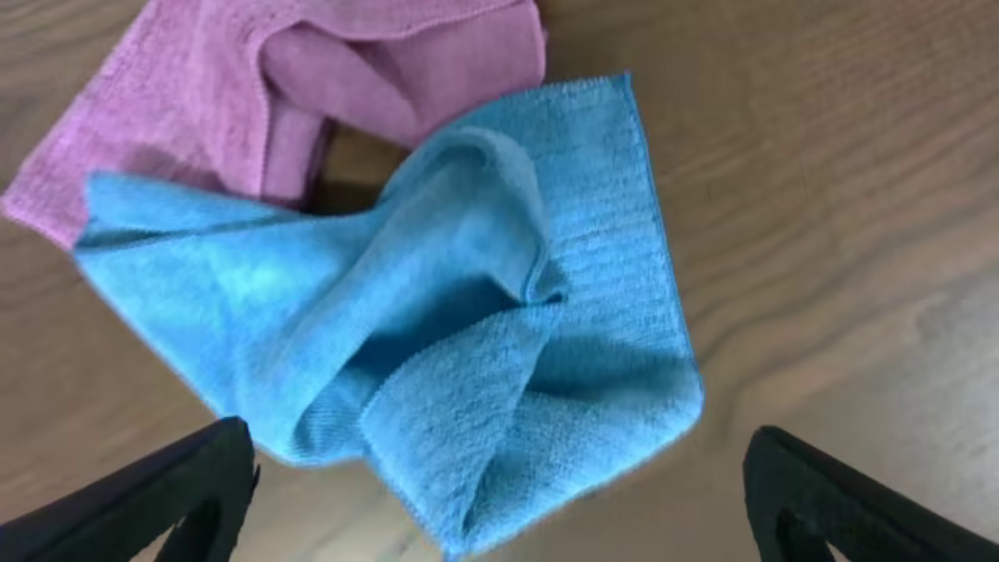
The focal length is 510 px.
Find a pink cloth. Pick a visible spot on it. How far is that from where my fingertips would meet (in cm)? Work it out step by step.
Where the fingertips would meet: at (493, 464), depth: about 9.5 cm
Pink cloth: at (312, 78), depth: about 20.1 cm
Forward = object depth - fingertip depth = 20.1 - 9.5 = 10.6 cm
Right of the fingertips: about -7.2 cm
Down from the fingertips: about -11.5 cm
Straight-line distance = sqrt(forward^2 + right^2 + down^2) = sqrt(10.6^2 + (-7.2)^2 + (-11.5)^2) = 17.2 cm
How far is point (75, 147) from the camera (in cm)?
22.4
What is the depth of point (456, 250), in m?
0.209
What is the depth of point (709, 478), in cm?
22.8
